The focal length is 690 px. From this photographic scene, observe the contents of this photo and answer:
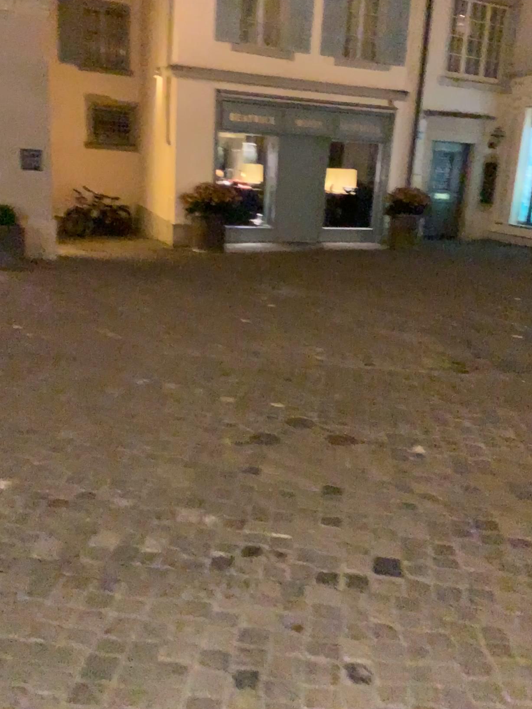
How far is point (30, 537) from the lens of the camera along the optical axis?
8.74ft

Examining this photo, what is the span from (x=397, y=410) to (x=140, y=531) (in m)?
1.99

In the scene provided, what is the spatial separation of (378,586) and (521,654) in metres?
0.52

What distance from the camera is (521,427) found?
404 cm

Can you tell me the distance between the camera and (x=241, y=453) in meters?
3.49

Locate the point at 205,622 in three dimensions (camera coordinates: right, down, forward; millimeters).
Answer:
(-194, 862, 2217)

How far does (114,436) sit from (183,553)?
1173 mm

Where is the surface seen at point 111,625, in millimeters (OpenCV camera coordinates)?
(-487, 855, 2173)

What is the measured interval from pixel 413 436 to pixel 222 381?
4.58ft

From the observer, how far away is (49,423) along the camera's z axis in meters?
3.73

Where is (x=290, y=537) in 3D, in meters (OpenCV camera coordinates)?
(0.10, 0.73, 2.75)

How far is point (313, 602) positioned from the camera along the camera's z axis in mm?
2350

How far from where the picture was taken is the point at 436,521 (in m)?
2.92

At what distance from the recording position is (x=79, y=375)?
14.9 ft

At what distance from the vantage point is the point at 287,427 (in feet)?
12.7

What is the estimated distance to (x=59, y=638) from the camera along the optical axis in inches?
82.4
